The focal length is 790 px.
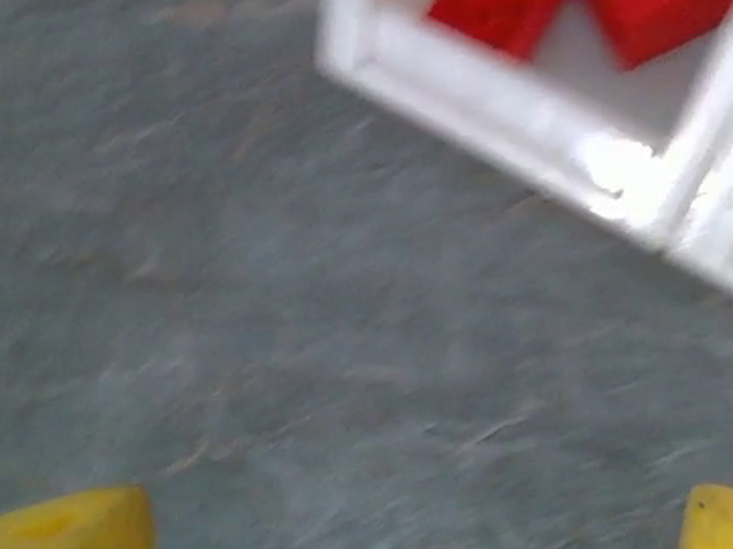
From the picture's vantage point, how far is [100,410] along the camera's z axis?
0.28m

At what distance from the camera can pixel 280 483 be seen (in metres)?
0.26

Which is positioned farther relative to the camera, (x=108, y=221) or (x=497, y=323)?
(x=108, y=221)

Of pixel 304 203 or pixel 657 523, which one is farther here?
pixel 304 203

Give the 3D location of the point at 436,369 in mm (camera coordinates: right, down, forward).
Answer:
(22, 29, 249)

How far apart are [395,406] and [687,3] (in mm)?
149

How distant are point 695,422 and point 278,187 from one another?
0.15m

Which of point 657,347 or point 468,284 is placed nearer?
point 657,347

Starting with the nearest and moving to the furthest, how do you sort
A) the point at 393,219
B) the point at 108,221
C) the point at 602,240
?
the point at 602,240, the point at 393,219, the point at 108,221

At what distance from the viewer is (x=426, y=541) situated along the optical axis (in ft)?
0.79

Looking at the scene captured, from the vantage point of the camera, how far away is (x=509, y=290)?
247 mm

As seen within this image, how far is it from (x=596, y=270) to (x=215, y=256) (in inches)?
5.09

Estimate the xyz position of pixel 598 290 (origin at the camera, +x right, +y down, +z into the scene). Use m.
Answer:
(0.071, 0.005, 0.239)

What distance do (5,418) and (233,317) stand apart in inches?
3.63

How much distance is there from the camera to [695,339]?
228 millimetres

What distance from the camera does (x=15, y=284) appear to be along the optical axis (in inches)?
11.87

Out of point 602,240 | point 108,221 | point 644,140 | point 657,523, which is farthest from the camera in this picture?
point 108,221

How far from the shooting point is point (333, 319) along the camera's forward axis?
26.2 cm

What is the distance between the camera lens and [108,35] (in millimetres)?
315

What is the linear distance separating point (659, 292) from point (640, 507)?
0.06 meters

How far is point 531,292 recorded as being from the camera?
9.64 inches

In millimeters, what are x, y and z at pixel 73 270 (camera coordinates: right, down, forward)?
(-106, -2, 295)

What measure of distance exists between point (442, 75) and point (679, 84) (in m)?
0.08
